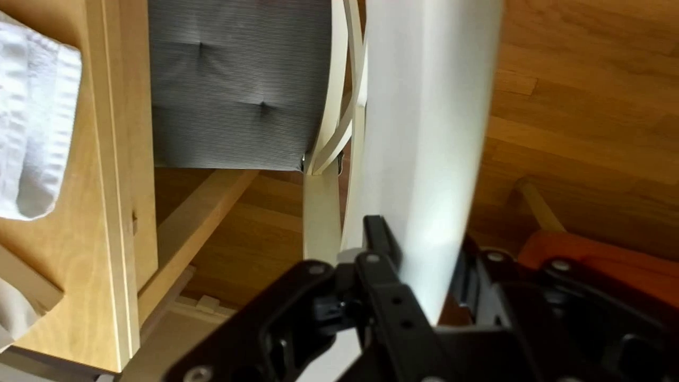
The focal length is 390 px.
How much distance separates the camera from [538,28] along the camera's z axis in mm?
924

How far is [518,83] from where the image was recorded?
0.991m

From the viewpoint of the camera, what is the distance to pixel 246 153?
634 mm

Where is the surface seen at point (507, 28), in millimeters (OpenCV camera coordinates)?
(399, -396, 933)

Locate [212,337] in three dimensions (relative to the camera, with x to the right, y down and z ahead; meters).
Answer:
(-0.030, 0.034, 0.091)

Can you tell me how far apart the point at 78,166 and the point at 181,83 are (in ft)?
0.929

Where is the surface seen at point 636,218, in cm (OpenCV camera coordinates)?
(85.2, 7.3, 112.4)

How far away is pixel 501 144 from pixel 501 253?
1035 mm

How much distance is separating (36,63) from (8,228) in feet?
0.654

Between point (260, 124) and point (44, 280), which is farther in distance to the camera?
point (260, 124)

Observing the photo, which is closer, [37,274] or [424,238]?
[424,238]

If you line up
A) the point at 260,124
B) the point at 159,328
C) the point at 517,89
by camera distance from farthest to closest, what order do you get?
the point at 159,328
the point at 517,89
the point at 260,124

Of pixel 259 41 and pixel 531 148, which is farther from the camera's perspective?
pixel 531 148

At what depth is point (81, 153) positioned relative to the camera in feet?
1.097

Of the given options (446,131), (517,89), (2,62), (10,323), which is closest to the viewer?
(446,131)

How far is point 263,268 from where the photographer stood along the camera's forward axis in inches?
54.77

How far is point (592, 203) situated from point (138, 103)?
1185 millimetres

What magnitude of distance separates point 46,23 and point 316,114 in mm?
356

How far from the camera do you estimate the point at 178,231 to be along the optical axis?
631 mm

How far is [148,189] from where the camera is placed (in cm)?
46.3

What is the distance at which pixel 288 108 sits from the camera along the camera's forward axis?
59.6 centimetres

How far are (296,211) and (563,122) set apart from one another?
80.5 cm

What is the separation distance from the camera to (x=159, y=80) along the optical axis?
1.915 feet
